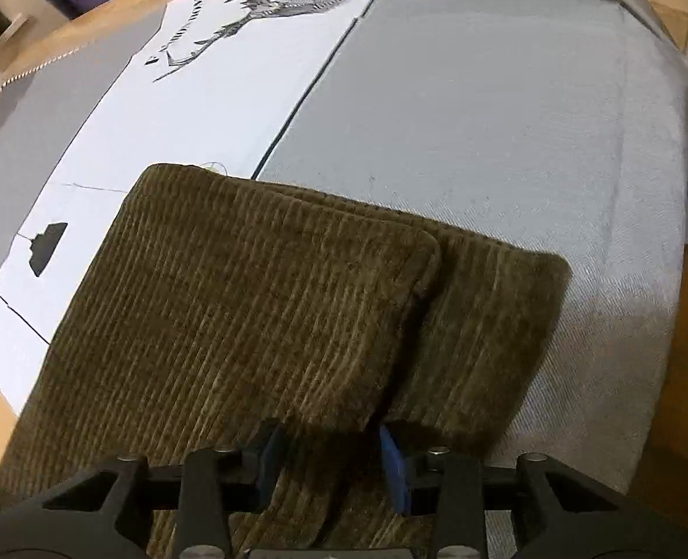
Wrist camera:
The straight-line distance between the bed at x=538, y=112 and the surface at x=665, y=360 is 15 centimeters.
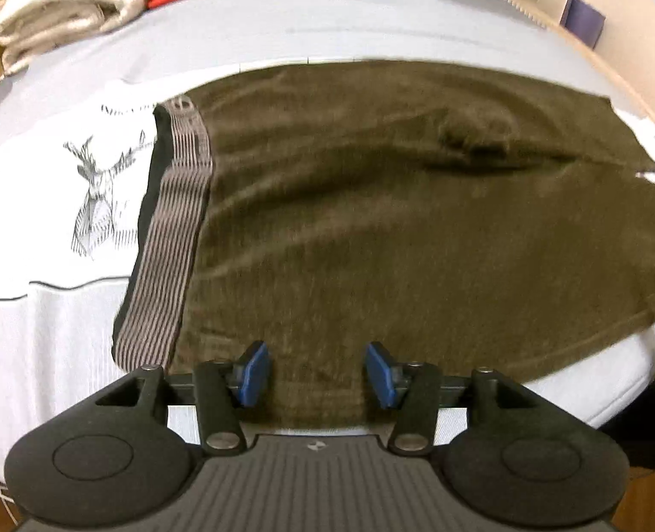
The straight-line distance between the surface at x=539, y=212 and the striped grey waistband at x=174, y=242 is 32 centimeters.
